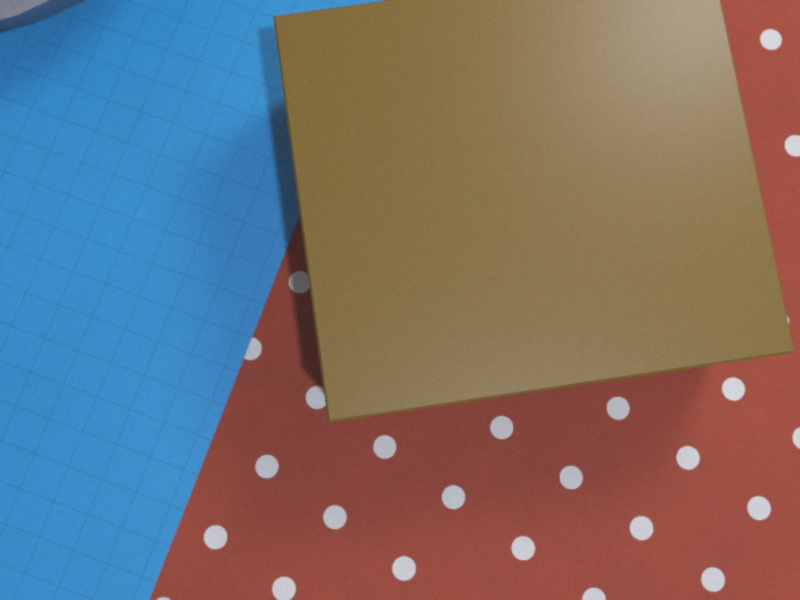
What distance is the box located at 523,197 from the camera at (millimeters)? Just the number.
260
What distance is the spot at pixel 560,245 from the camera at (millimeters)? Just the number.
258
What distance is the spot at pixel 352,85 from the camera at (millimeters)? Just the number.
265
